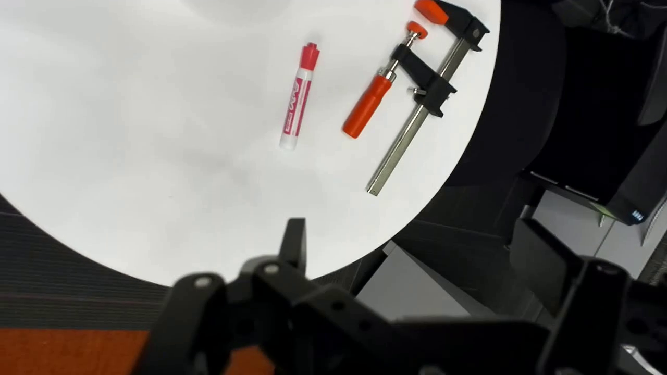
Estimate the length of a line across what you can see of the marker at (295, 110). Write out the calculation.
Physical span ≈ 12.4 cm
Edges: (286, 149), (312, 42)
Span in the image = √((312 − 286)² + (149 − 42)²) = 110 px
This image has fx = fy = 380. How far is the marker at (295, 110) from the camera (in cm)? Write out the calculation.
Distance = focal length × physical span ÷ span in the image = 380 × 12.4 ÷ 110 = 42.8 cm
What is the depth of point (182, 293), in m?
0.10
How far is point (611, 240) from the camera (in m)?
1.47
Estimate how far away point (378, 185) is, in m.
0.52
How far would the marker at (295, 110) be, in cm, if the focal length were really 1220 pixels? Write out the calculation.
Distance = focal length × physical span ÷ span in the image = 1220 × 12.4 ÷ 110 = 137.5 cm
